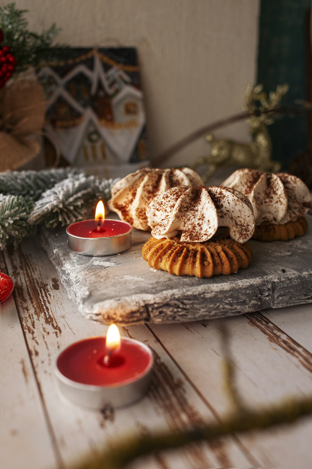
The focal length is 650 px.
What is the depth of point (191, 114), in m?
0.631
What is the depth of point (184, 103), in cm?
62.3
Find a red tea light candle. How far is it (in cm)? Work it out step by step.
Location: (104, 371)
Endpoints: (56, 377), (152, 364)
Size in the image = sqrt((152 - 56)^2 + (377 - 364)^2) = 97 px
True size ≈ 4.0 cm
Distance = focal length * true size / size in the image = 650 * 4.0 / 97 = 26.8 cm
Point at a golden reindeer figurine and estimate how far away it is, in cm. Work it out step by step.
Location: (257, 132)
Endpoints: (205, 180), (285, 85)
Size in the image = sqrt((285 - 205)^2 + (180 - 85)^2) = 124 px
True size ≈ 11.5 cm
Distance = focal length * true size / size in the image = 650 * 11.5 / 124 = 60.3 cm
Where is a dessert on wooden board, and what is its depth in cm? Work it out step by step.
Location: (200, 231)
Endpoints: (144, 244), (253, 227)
Size in the image = sqrt((253 - 144)^2 + (244 - 227)^2) = 110 px
True size ≈ 5.7 cm
Distance = focal length * true size / size in the image = 650 * 5.7 / 110 = 33.7 cm
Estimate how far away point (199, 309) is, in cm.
31.0
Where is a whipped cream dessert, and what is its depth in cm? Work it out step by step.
Location: (200, 214)
Endpoints: (146, 213), (253, 214)
Size in the image = sqrt((253 - 146)^2 + (214 - 213)^2) = 107 px
True size ≈ 5.5 cm
Distance = focal length * true size / size in the image = 650 * 5.5 / 107 = 33.4 cm
